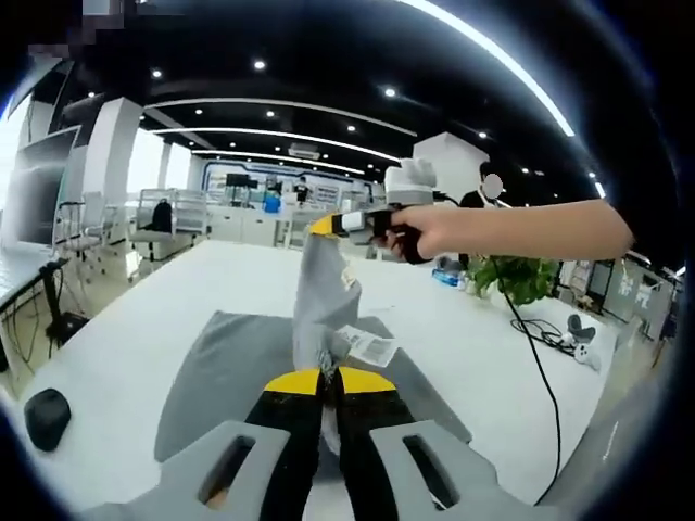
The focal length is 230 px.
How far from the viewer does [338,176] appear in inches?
218.36

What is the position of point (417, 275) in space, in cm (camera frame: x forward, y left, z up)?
(108.7, -38.2, -5.5)

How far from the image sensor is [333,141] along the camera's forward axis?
4.807 meters

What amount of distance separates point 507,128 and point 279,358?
13.315 ft

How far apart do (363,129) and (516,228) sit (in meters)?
4.855

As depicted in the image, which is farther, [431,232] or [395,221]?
[395,221]

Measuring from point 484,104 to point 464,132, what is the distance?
951 millimetres

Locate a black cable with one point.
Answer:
(543, 369)

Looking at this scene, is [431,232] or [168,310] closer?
[431,232]

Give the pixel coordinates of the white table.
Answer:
(130, 316)

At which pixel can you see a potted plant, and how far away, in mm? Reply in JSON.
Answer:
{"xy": [521, 277], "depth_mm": 637}

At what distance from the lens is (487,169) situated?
1502 mm

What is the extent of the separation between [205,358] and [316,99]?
4.059m

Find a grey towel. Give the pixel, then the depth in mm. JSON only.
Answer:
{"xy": [234, 364], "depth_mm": 296}

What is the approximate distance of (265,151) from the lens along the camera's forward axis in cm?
569.6

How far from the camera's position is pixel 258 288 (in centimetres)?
59.6

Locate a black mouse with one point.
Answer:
(46, 415)

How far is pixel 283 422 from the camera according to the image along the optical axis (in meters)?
0.064

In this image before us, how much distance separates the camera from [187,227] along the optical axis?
231.3 centimetres

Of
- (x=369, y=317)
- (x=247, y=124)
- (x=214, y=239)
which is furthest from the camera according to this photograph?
(x=247, y=124)

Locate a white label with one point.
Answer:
(369, 347)

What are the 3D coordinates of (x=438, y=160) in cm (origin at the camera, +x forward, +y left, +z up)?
(315.6, -156.6, 165.0)

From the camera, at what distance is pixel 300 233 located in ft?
9.193
